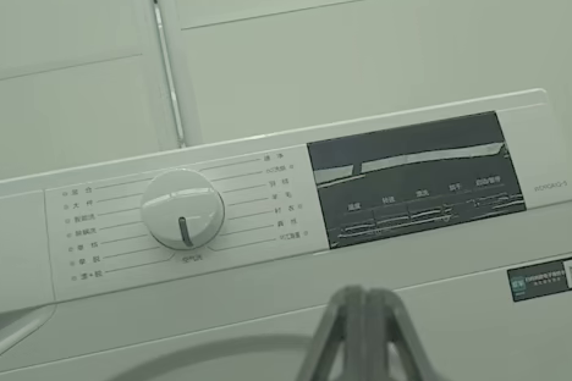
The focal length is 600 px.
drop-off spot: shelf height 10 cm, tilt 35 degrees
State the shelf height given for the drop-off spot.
The shelf height for the drop-off spot is 10 cm.
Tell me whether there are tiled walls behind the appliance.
Yes, large pale tiles with seams between them are visible behind the appliance.
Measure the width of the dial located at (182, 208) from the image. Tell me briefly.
About 0.052 m.
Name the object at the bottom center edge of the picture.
Gripper fingers
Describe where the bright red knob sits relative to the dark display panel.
The knob is actually white or pale, not red, and it sits to the left of the dark display panel.
